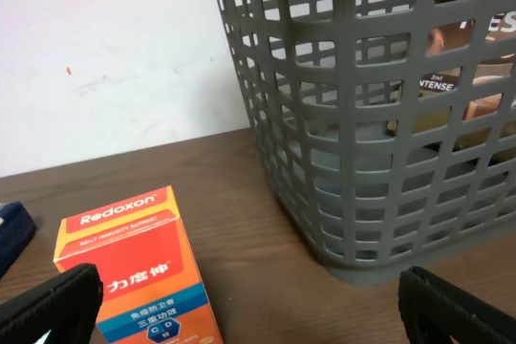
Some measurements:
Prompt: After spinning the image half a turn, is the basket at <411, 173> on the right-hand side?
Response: No

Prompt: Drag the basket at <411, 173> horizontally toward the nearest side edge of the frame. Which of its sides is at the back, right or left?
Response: Left

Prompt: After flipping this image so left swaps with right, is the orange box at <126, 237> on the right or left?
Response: Right

